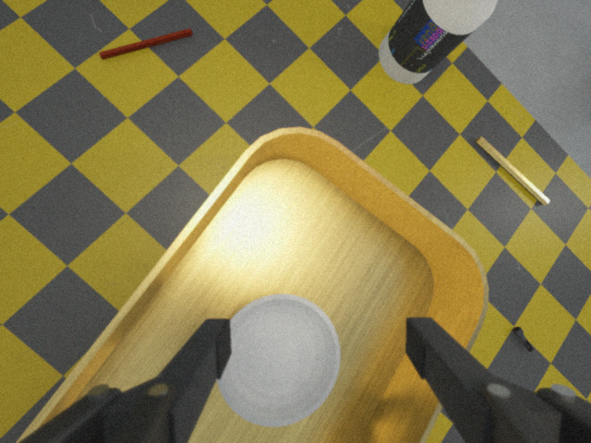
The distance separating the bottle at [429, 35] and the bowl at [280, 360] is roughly 9 in.
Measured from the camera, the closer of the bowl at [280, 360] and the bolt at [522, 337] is the bowl.
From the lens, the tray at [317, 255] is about 8 in away.
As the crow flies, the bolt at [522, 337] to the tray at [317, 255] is 7 in.
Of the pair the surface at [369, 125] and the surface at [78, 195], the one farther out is the surface at [369, 125].
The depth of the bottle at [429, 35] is 8 in.
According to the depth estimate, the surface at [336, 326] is 8 in from the camera.
